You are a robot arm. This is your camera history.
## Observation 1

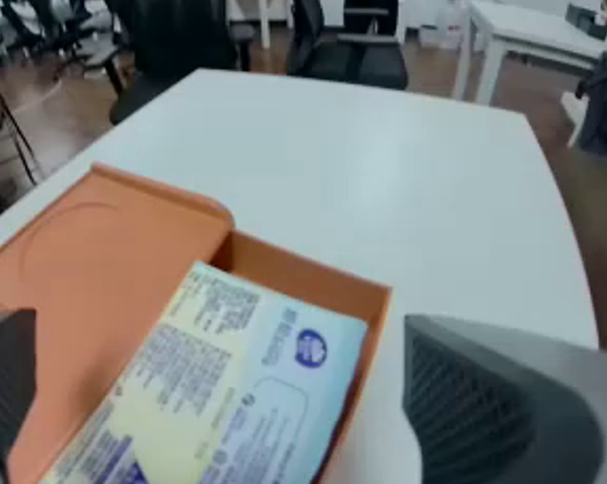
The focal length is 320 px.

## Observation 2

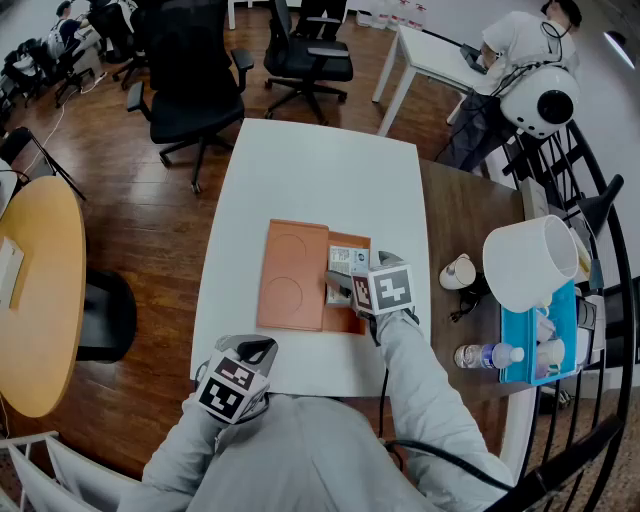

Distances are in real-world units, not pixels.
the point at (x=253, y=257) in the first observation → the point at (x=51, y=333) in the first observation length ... 13.9 centimetres
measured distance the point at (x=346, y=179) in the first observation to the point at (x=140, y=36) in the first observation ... 132.6 centimetres
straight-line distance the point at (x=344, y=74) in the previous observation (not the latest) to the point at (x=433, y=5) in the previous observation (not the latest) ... 252.6 centimetres
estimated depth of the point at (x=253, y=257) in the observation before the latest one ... 22.9 centimetres
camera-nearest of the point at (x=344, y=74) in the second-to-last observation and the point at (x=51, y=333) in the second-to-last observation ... The point at (x=51, y=333) in the second-to-last observation
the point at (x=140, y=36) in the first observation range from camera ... 107.2 centimetres
